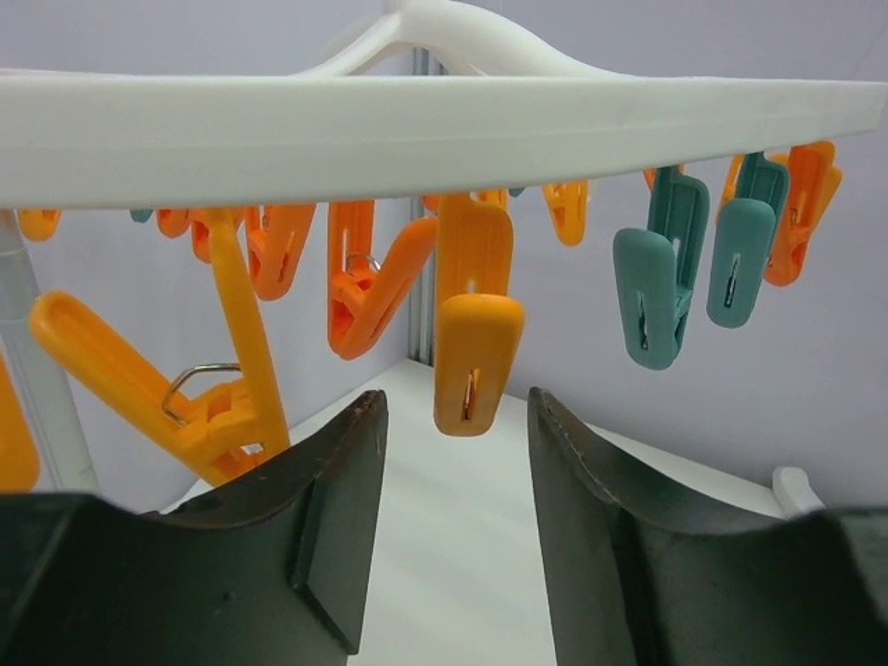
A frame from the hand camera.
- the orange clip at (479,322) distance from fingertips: 57 mm
